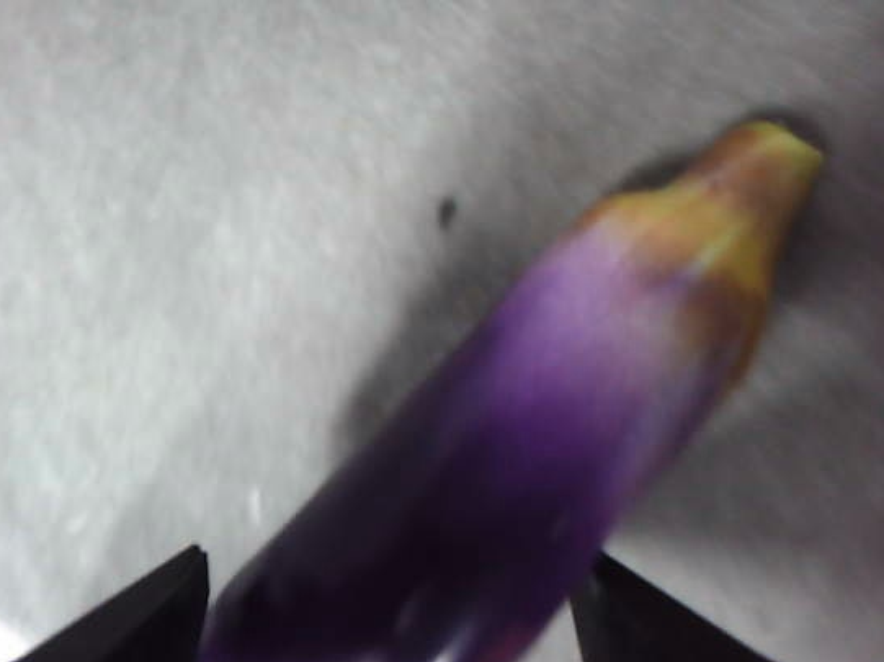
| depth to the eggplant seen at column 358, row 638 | 92 mm |
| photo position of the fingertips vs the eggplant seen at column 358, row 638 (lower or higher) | higher |
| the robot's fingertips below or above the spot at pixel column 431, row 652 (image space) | above |
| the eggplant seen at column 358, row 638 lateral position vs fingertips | 5 mm to the left |
